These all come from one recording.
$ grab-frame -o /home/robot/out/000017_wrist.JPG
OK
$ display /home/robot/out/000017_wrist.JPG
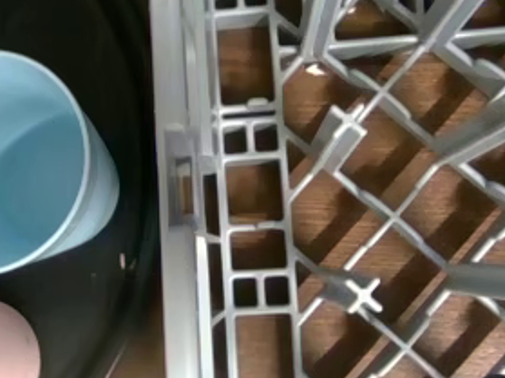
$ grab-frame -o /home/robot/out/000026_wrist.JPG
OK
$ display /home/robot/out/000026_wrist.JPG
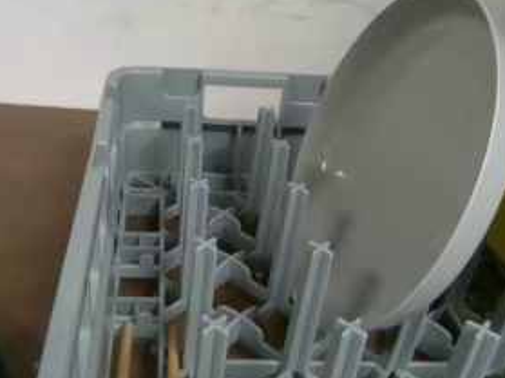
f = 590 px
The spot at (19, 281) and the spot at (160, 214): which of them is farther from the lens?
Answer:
the spot at (160, 214)
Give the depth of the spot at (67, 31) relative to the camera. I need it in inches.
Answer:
approximately 22.4 in
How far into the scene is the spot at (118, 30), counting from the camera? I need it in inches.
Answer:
approximately 22.5 in
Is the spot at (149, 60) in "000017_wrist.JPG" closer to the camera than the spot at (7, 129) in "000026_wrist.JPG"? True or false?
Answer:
true
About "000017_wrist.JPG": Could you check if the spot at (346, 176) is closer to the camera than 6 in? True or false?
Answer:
false
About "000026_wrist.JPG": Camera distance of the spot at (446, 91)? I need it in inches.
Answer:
approximately 12.2 in
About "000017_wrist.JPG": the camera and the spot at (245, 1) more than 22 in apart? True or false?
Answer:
false
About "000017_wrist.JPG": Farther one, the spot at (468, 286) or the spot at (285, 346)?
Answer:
the spot at (285, 346)
